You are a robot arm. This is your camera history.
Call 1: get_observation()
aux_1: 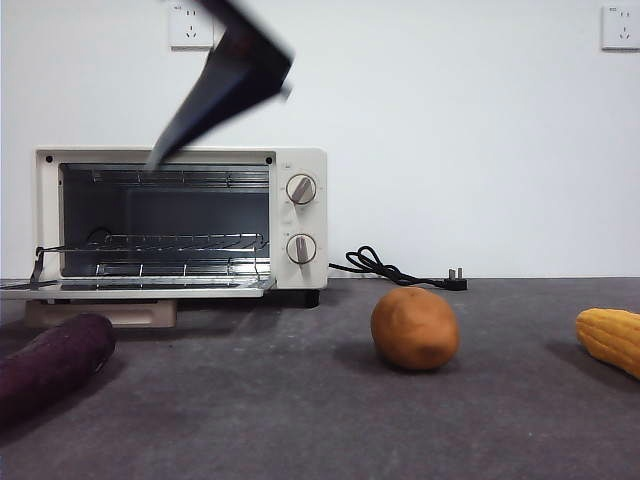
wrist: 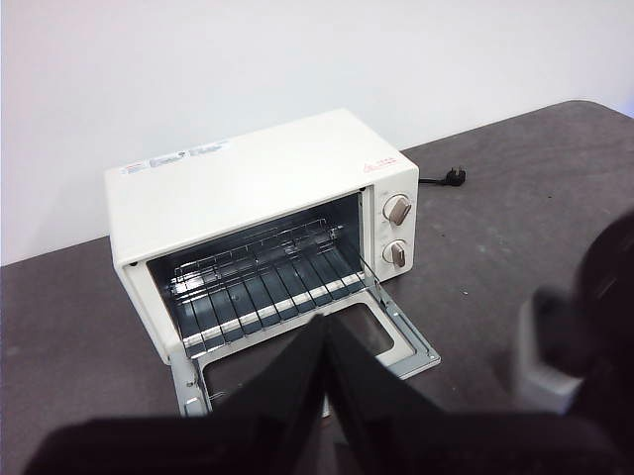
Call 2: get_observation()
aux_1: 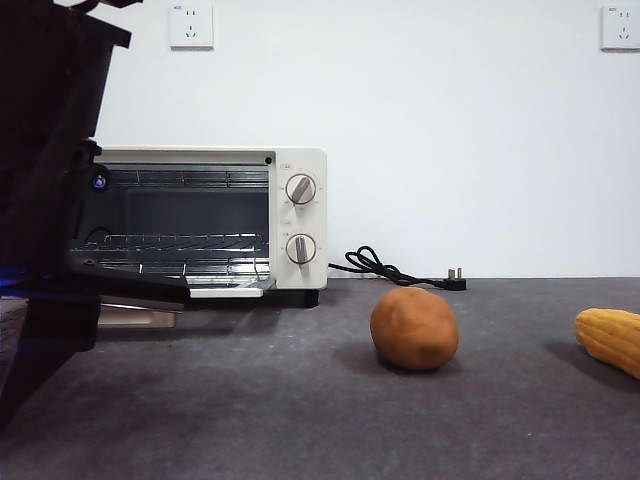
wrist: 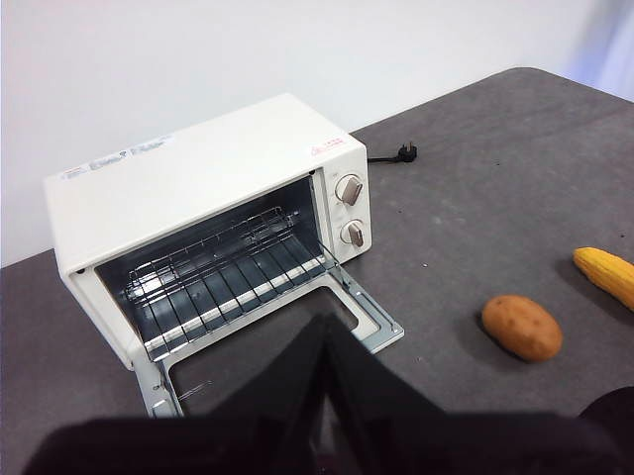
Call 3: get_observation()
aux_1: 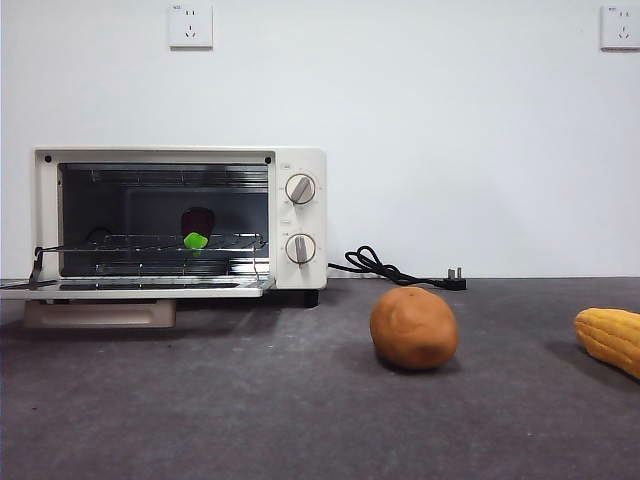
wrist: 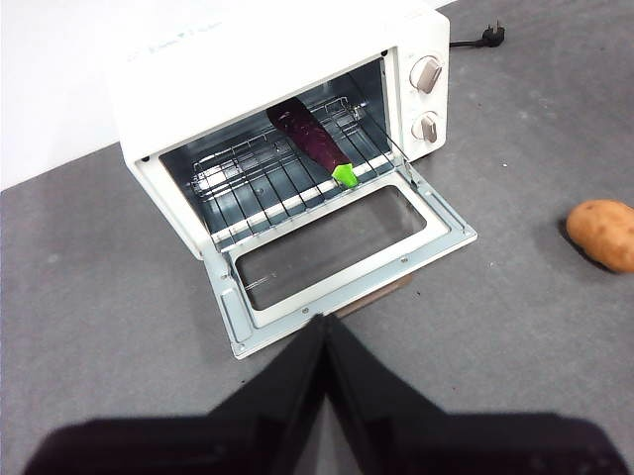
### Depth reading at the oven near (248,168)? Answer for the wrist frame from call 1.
Depth: 57.0 cm.

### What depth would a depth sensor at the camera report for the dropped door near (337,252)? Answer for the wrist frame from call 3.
Somewhere near 57.2 cm.

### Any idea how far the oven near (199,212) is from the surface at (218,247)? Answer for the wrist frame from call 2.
Just about 20.5 cm.

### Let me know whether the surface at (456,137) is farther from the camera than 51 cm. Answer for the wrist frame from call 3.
Yes

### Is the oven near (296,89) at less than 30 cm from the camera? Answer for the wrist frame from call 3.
No

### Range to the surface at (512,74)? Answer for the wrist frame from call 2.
Estimated at 108.5 cm.

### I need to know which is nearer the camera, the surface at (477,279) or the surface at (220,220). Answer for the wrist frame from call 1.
The surface at (220,220) is closest.

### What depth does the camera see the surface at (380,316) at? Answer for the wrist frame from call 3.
50.9 cm from the camera.

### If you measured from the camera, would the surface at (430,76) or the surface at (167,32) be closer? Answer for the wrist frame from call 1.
That's the surface at (167,32).

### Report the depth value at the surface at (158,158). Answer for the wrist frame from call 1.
The surface at (158,158) sits about 60.9 cm away.

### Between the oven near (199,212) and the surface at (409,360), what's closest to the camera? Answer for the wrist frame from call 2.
The nearer one is the oven near (199,212).

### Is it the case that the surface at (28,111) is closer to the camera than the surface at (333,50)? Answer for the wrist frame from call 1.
Yes

